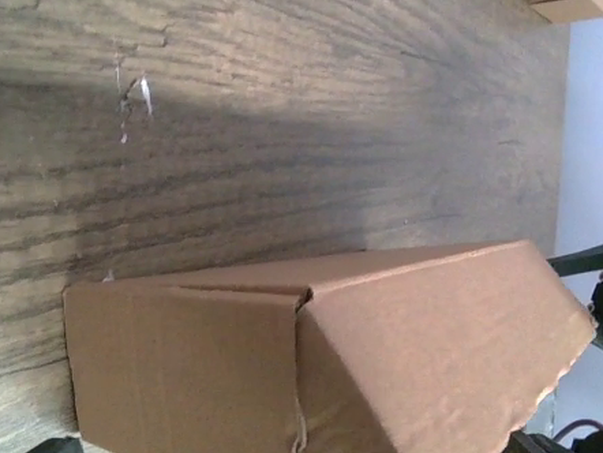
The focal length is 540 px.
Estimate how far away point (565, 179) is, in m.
0.703
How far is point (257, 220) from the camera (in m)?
0.232
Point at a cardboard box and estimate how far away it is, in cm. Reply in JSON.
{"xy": [355, 386], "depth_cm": 10.6}
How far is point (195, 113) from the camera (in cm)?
19.9
